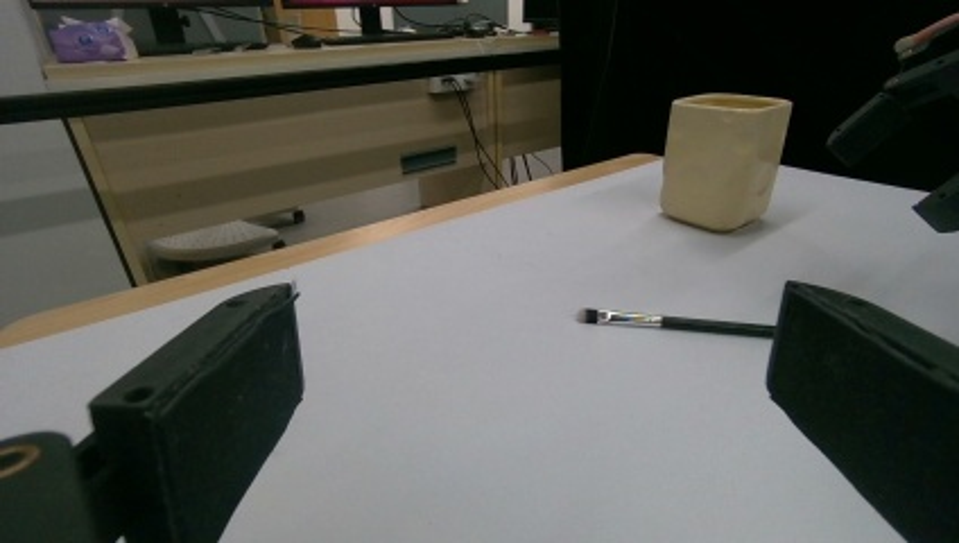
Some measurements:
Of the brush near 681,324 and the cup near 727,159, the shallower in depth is the brush.
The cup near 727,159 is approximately 97 millimeters in width.
